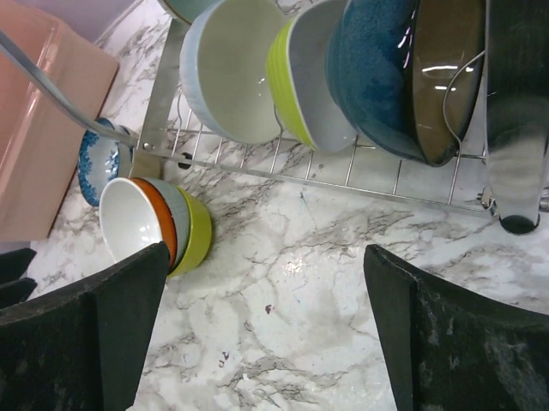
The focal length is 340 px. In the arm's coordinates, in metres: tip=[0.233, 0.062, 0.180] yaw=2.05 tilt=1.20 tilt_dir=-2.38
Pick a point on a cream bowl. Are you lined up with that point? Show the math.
Cream bowl: at (227, 42)
Where the gripper would land if lowered straight down: (389, 268)
Offset right in the picture ~ -0.069 m
Offset up in the picture ~ 0.173 m
Picture right, in the arm's axes = (cos(yaw), sin(yaw)) = (cos(2.05), sin(2.05)) = (-0.461, 0.887)
Picture up, in the arm's axes = (-sin(yaw), cos(yaw)) = (-0.887, -0.461)
Move = offset right * picture right + offset up * picture up = -0.069 * (-0.461, 0.887) + 0.173 * (-0.887, -0.461) = (-0.122, -0.141) m
Goal = tip + move = (0.233, 0.062) + (-0.122, -0.141) = (0.111, -0.079) m
Length of the move = sqrt((-0.122)**2 + (-0.141)**2) = 0.186 m
Lined up (within 0.02 m)? 0.186 >= 0.02, so no
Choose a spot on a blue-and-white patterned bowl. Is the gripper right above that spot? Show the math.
Blue-and-white patterned bowl: at (104, 157)
Where the gripper would land if lowered straight down: (389, 268)
Offset right in the picture ~ -0.385 m
Offset up in the picture ~ 0.176 m
Picture right, in the arm's axes = (cos(yaw), sin(yaw)) = (cos(2.05), sin(2.05)) = (-0.461, 0.887)
Picture up, in the arm's axes = (-sin(yaw), cos(yaw)) = (-0.887, -0.461)
Move = offset right * picture right + offset up * picture up = -0.385 * (-0.461, 0.887) + 0.176 * (-0.887, -0.461) = (0.021, -0.423) m
Goal = tip + move = (0.233, 0.062) + (0.021, -0.423) = (0.254, -0.361) m
Length of the move = sqrt(0.021**2 + (-0.423)**2) = 0.424 m
Lined up (within 0.02 m)? 0.424 >= 0.02, so no
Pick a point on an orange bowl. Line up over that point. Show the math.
Orange bowl: at (159, 205)
Where the gripper would land if lowered straight down: (389, 268)
Offset right in the picture ~ -0.189 m
Offset up in the picture ~ 0.066 m
Picture right, in the arm's axes = (cos(yaw), sin(yaw)) = (cos(2.05), sin(2.05)) = (-0.461, 0.887)
Picture up, in the arm's axes = (-sin(yaw), cos(yaw)) = (-0.887, -0.461)
Move = offset right * picture right + offset up * picture up = -0.189 * (-0.461, 0.887) + 0.066 * (-0.887, -0.461) = (0.029, -0.198) m
Goal = tip + move = (0.233, 0.062) + (0.029, -0.198) = (0.262, -0.136) m
Length of the move = sqrt(0.029**2 + (-0.198)**2) = 0.200 m
Already lined up (within 0.02 m)? 0.200 >= 0.02, so no
